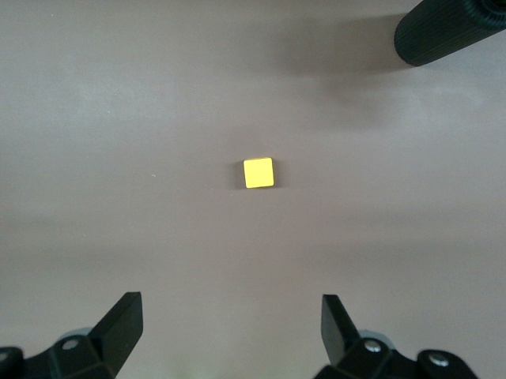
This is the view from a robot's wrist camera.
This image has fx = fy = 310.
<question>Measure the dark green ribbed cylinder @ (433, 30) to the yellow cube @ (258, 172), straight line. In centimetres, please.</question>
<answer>33.5</answer>
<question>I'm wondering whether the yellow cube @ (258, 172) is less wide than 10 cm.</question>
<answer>Yes.</answer>
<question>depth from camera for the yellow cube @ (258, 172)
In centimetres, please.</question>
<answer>54.1</answer>
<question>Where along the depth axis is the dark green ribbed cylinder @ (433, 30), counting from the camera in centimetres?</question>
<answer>43.1</answer>
